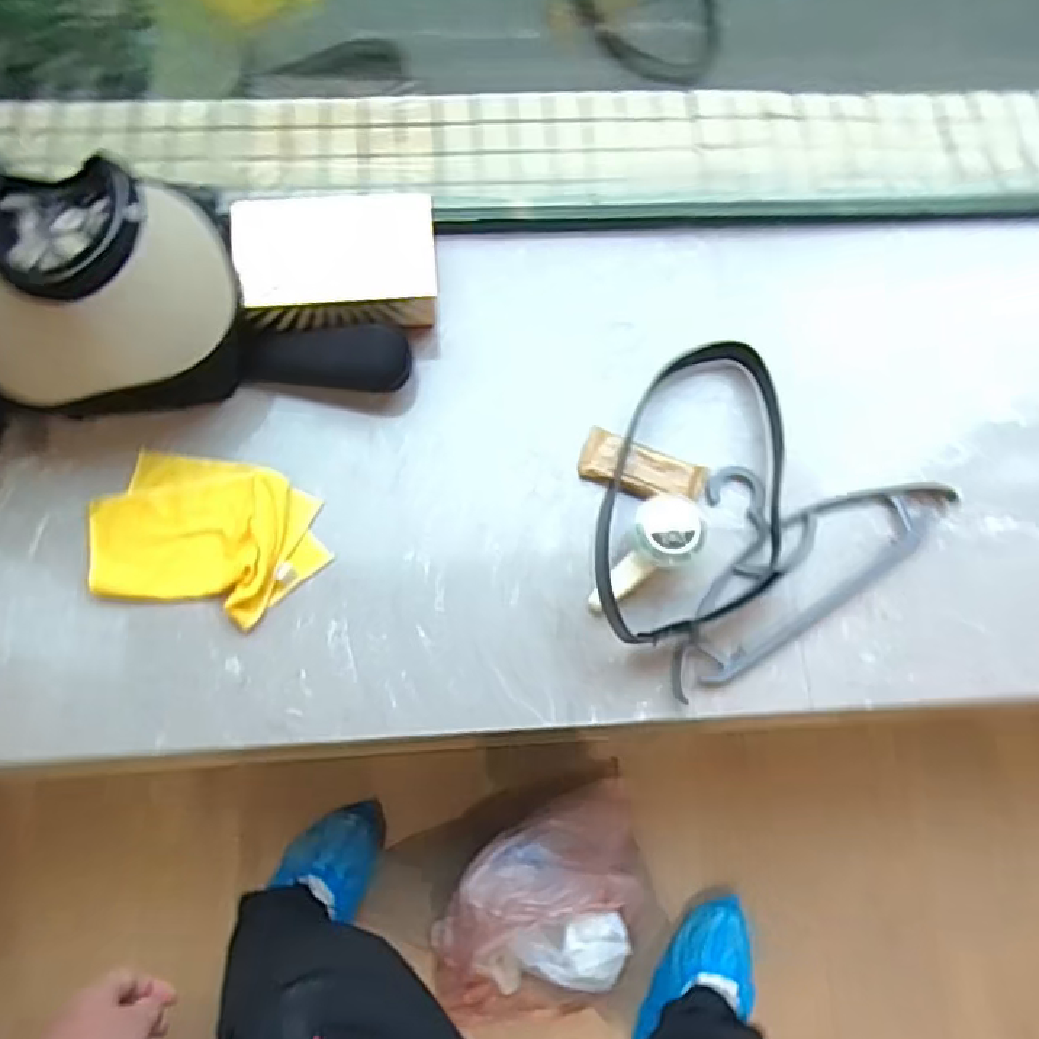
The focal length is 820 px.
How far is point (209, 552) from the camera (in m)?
0.878
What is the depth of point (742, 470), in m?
0.890
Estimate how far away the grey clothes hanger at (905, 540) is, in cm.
91.4
